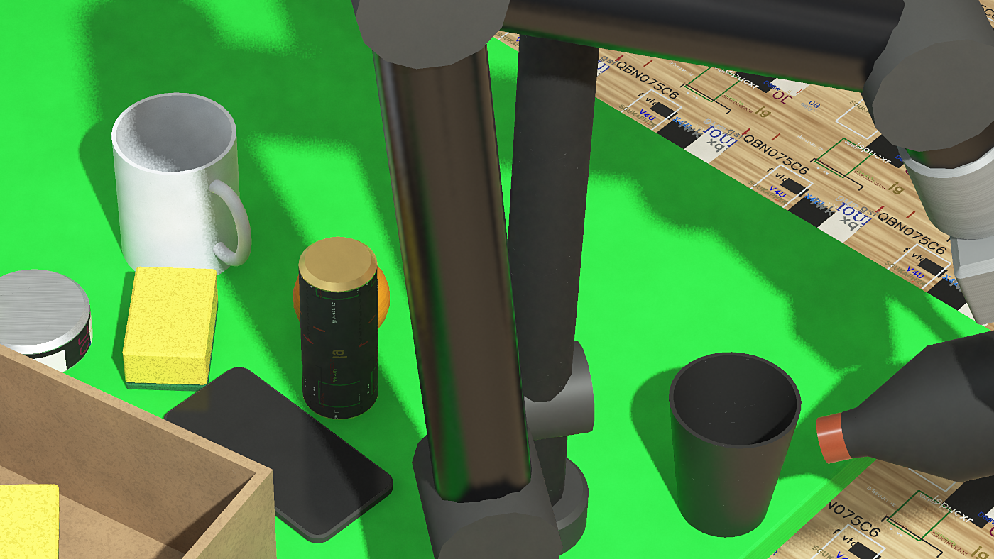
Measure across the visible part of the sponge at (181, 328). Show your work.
True size ~ 6.2 cm
Endpoints: (126, 327), (214, 330)
Size in the image = sqrt((214 - 126)**2 + (330 - 327)**2) = 88 px
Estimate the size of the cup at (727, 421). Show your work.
True size ~ 12.4 cm
Endpoints: (693, 526), (750, 355)
Size in the image = sqrt((750 - 693)**2 + (526 - 355)**2) = 180 px
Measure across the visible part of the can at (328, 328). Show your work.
True size ~ 5.2 cm
Endpoints: (300, 328), (377, 328)
Size in the image = 377 - 300 = 77 px
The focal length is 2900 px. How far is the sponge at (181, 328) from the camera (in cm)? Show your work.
Distance from the camera = focal length * true size / size in the image = 2900 * 6.2 / 88 = 204.3 cm
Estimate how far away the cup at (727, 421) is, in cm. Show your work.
Distance from the camera = focal length * true size / size in the image = 2900 * 12.4 / 180 = 199.8 cm
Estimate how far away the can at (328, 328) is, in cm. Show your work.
Distance from the camera = focal length * true size / size in the image = 2900 * 5.2 / 77 = 195.8 cm
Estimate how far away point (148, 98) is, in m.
2.107
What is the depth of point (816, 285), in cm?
214.1
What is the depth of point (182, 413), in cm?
202.2
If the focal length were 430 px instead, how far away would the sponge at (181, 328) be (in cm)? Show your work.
Distance from the camera = focal length * true size / size in the image = 430 * 6.2 / 88 = 30.3 cm
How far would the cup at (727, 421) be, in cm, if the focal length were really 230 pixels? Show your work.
Distance from the camera = focal length * true size / size in the image = 230 * 12.4 / 180 = 15.8 cm
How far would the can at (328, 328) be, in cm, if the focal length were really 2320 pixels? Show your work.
Distance from the camera = focal length * true size / size in the image = 2320 * 5.2 / 77 = 156.7 cm
